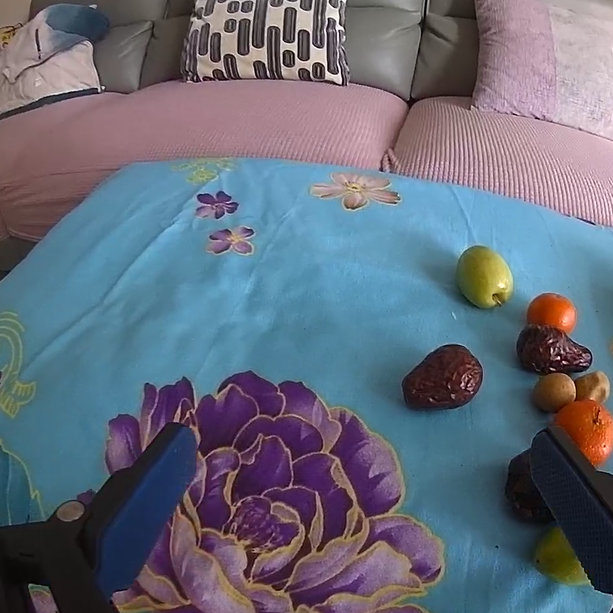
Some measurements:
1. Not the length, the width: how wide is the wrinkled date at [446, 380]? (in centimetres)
4.2 cm
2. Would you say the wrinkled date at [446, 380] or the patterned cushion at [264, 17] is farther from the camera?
the patterned cushion
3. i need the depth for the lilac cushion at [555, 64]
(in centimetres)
64.0 cm
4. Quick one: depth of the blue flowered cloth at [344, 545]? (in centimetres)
15.4 cm
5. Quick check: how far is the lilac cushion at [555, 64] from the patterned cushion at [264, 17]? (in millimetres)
618 mm
